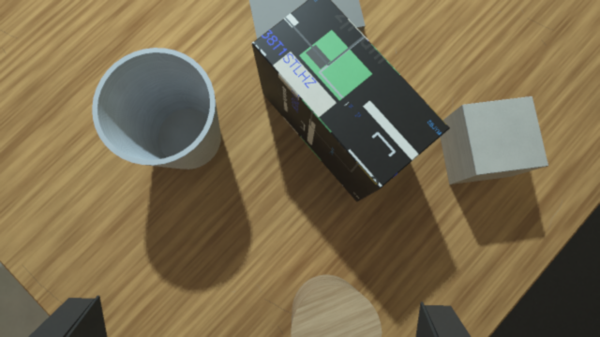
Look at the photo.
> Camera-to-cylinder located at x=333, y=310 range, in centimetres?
23
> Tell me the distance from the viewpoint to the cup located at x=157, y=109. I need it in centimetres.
30
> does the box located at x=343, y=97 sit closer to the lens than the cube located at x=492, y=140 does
yes
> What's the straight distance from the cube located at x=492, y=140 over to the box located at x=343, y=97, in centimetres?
11
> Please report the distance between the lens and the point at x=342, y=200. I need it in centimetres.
31
